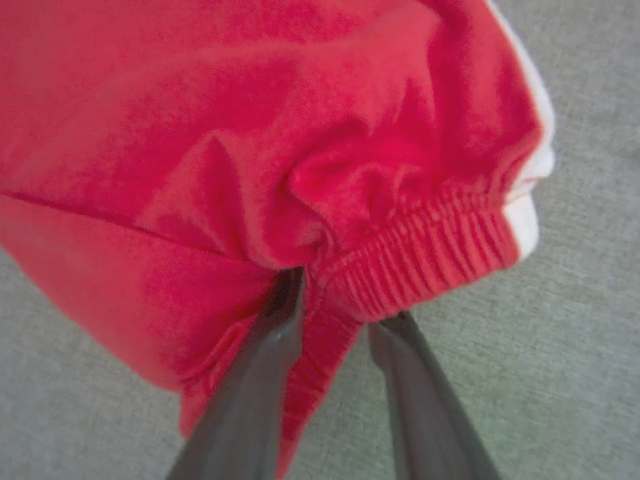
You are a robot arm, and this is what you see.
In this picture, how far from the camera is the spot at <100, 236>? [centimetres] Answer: 9.8
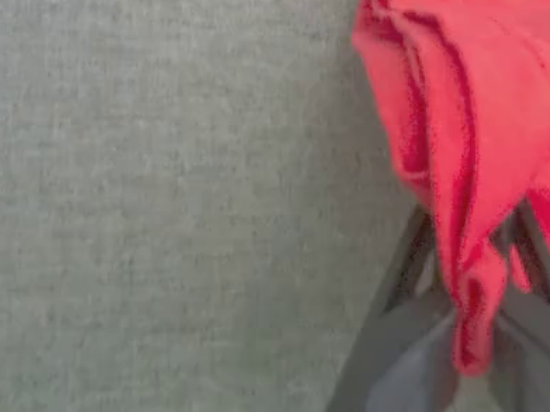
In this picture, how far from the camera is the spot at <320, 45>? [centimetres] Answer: 18.1
